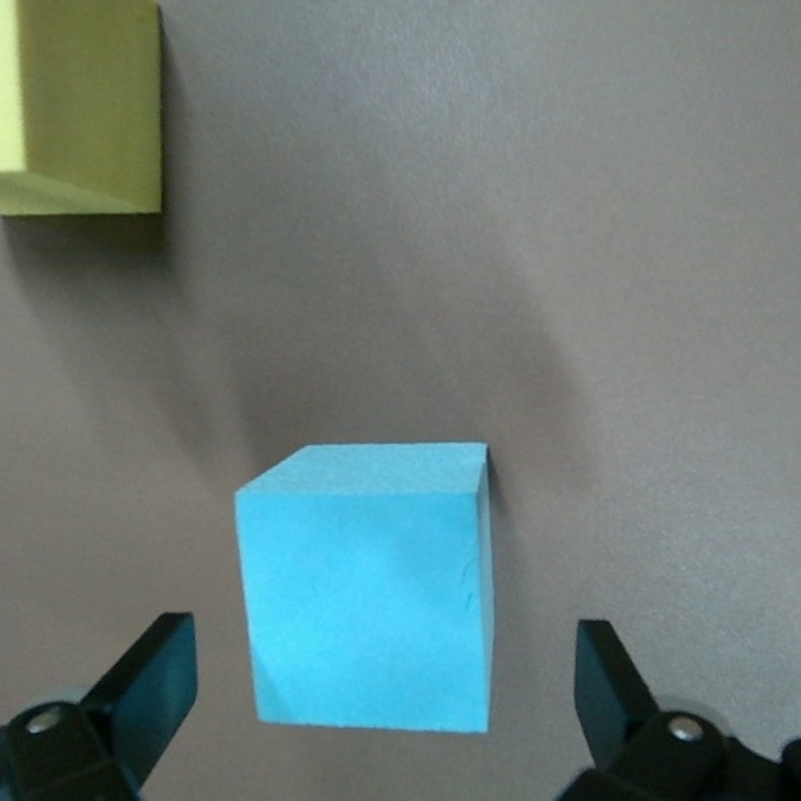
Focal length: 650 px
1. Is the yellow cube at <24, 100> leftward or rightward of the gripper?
left
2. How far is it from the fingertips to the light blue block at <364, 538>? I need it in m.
approximately 0.033 m
